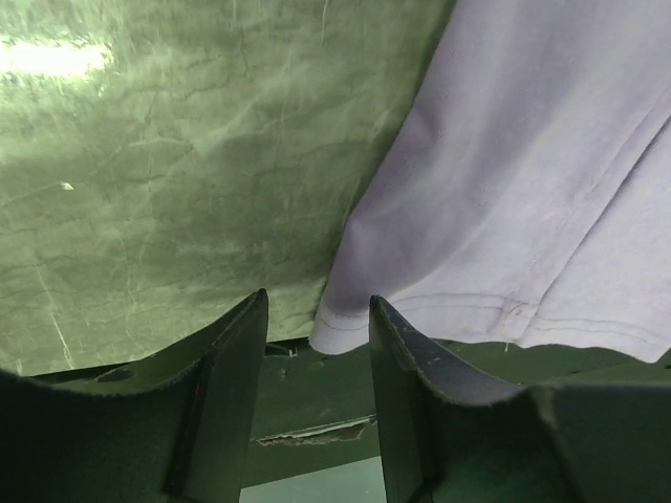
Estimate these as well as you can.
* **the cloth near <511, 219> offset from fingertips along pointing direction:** 37mm
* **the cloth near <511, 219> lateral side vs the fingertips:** right
